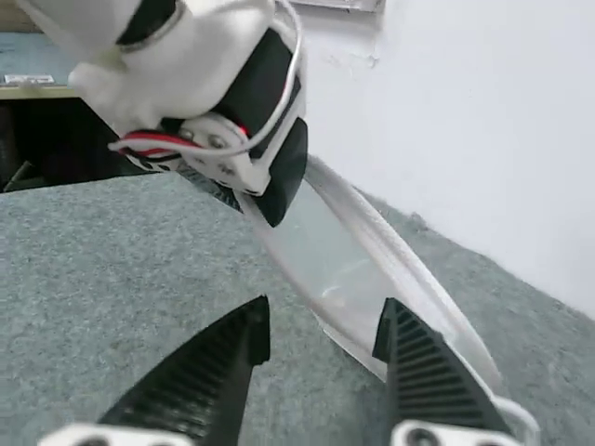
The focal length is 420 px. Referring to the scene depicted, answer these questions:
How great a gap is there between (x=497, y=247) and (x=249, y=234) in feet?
0.862

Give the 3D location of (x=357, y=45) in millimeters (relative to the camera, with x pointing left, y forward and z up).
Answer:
(-64, 529, 223)

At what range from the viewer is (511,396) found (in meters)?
0.294

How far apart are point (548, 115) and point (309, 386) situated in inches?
12.64

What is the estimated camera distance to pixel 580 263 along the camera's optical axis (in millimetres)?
393

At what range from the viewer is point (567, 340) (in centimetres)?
35.0

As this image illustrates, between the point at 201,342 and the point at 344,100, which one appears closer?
the point at 201,342

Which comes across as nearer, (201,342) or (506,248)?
(201,342)

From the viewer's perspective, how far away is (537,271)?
0.418 metres

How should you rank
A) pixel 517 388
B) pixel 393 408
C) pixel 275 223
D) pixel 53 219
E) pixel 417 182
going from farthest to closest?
pixel 417 182 → pixel 53 219 → pixel 517 388 → pixel 275 223 → pixel 393 408

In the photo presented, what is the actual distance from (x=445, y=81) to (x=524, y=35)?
86 millimetres

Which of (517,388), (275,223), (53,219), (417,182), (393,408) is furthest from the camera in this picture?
(417,182)

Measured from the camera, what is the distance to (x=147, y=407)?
8.0 centimetres

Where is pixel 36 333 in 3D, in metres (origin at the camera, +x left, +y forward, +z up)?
(0.181, 0.282, -0.074)

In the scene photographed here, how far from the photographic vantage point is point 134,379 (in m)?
0.265

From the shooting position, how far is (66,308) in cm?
30.4

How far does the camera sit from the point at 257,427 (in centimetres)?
24.9

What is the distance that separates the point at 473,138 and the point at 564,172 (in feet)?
0.305

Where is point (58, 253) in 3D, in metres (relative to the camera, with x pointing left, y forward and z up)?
(0.208, 0.352, -0.025)

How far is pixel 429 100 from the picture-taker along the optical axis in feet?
1.547

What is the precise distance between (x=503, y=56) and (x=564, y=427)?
12.67 inches

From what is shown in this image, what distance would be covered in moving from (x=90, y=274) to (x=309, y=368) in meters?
0.190

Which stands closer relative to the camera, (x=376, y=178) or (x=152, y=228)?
(x=152, y=228)
